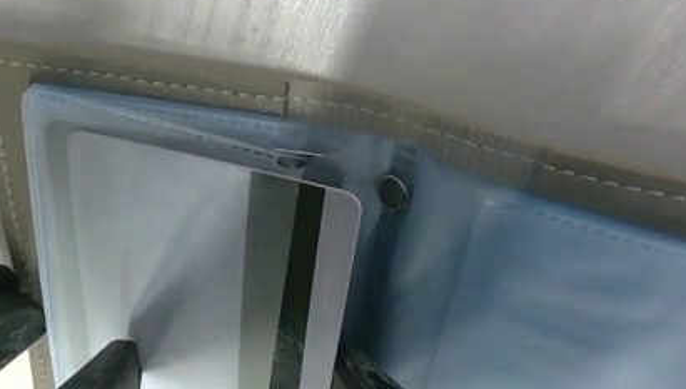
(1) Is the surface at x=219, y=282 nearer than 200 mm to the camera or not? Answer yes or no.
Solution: Yes.
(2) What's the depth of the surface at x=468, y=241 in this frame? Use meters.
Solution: 0.120
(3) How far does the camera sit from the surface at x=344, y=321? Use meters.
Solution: 0.130
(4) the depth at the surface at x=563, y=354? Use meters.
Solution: 0.122
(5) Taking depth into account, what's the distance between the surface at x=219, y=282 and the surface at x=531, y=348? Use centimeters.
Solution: 5.5
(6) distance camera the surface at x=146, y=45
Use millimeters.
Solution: 126
